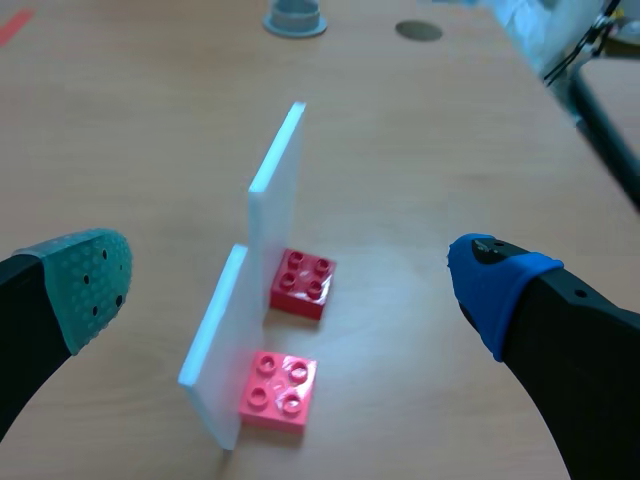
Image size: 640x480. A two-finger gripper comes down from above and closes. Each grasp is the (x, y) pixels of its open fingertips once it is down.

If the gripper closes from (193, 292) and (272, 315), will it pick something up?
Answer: Yes

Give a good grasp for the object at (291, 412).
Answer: [[214, 240], [292, 255]]

